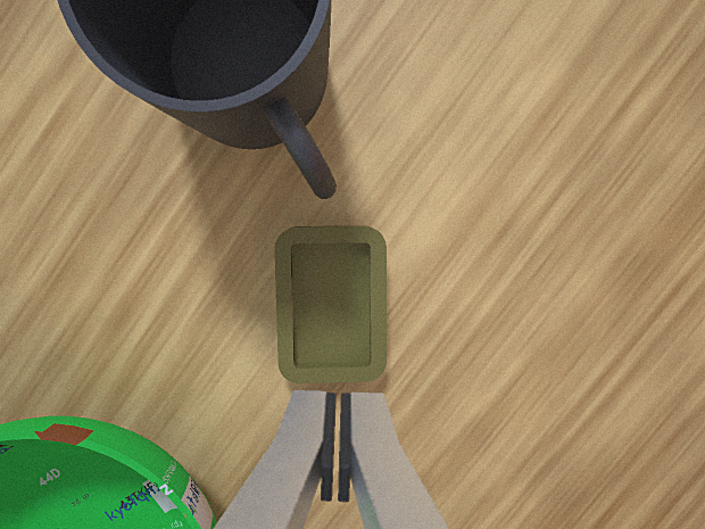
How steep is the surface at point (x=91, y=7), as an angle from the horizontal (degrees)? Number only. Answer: 90
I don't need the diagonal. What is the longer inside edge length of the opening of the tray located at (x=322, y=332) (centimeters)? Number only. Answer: 6.6
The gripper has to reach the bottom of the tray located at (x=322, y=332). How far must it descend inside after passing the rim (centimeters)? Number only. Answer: 0.8
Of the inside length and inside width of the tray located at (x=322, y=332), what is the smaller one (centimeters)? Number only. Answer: 4.1
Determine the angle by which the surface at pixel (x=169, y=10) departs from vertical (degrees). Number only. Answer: 1
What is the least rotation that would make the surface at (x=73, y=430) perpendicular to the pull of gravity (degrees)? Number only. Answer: 88
